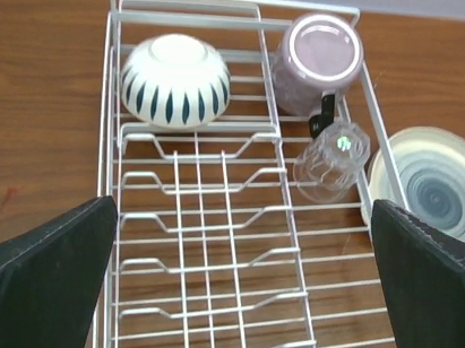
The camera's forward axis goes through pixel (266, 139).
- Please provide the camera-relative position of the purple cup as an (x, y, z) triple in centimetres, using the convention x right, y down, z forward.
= [4.9, -7.8, 42.8]
